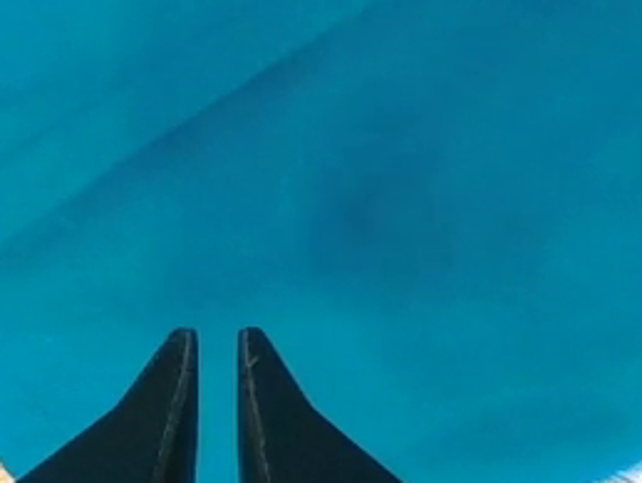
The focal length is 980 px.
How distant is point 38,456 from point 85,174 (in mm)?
76

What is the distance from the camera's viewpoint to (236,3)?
164mm

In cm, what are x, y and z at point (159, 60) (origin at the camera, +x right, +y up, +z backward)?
(-2.9, 3.2, -17.2)

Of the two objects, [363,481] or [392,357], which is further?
[392,357]

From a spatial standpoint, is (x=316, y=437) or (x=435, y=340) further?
(x=435, y=340)

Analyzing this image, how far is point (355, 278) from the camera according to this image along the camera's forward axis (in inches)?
7.18

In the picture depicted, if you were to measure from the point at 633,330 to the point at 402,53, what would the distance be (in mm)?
63

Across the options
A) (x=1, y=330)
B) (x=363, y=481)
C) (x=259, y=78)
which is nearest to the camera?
(x=363, y=481)

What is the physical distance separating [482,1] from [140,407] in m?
0.086

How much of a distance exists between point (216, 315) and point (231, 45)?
0.055m

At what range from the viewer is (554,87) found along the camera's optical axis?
0.520 ft

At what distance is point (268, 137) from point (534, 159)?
45 millimetres

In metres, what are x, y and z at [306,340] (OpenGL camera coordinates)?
(-0.003, -0.019, -0.191)

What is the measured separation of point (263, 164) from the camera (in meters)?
0.176

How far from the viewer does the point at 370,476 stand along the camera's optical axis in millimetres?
91

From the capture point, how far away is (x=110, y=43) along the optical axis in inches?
6.79

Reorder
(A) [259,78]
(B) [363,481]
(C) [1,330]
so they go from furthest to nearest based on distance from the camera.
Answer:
(C) [1,330], (A) [259,78], (B) [363,481]

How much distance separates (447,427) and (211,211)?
0.062 m

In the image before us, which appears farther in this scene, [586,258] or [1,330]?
[1,330]

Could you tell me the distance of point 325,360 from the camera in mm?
192

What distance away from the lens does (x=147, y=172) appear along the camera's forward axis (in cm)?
18.2

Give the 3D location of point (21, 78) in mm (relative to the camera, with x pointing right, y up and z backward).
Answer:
(-57, 31, -180)

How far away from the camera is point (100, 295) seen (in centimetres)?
19.8
